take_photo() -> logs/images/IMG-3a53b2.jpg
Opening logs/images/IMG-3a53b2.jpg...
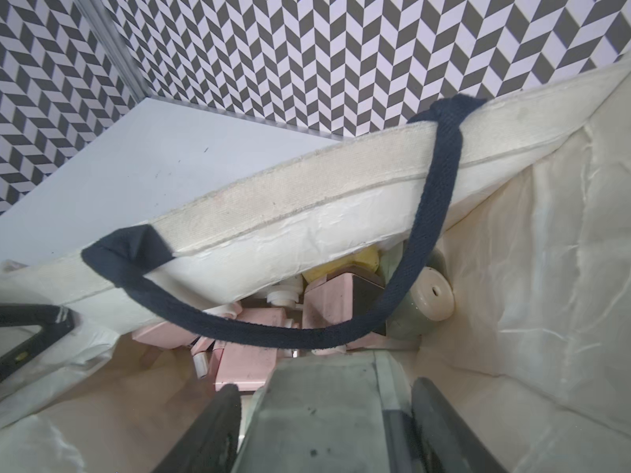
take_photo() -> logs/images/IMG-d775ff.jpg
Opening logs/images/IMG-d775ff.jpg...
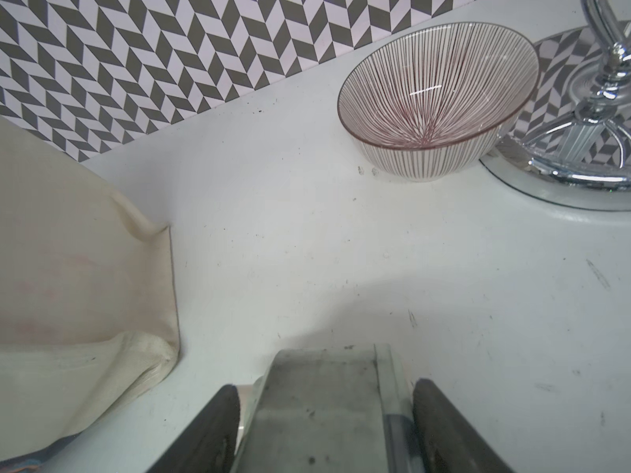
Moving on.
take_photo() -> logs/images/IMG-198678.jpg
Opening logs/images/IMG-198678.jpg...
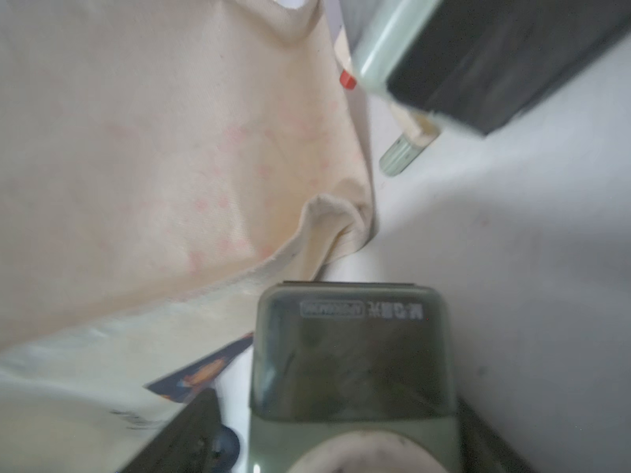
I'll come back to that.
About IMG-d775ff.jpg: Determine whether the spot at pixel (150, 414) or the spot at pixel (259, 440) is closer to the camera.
spot at pixel (259, 440)

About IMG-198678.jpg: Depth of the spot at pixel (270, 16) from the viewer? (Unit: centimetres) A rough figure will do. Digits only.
16

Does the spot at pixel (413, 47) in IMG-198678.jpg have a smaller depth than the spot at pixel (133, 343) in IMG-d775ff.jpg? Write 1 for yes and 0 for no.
1

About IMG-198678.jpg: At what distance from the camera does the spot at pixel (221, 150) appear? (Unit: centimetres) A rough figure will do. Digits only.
13

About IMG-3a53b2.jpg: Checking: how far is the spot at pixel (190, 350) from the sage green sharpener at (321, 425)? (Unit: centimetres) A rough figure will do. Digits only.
24

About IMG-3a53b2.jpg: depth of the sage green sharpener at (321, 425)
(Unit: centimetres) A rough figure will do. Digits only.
8

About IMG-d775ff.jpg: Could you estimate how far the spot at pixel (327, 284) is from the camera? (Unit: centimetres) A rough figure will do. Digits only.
19

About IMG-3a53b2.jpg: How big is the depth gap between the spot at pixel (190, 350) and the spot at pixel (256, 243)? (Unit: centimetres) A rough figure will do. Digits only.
12

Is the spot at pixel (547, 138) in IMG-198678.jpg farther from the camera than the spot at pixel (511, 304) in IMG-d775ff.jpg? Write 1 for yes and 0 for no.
0

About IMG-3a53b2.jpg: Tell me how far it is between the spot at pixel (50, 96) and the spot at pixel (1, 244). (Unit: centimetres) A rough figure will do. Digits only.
29

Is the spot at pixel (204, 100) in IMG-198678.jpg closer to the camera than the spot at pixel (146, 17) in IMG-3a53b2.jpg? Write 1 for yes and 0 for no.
1

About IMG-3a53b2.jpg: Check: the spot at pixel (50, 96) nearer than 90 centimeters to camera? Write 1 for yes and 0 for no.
1

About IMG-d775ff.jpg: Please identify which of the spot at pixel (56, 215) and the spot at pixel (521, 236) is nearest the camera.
spot at pixel (56, 215)

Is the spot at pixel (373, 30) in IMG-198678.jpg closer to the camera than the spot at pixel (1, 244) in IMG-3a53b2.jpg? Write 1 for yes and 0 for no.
1

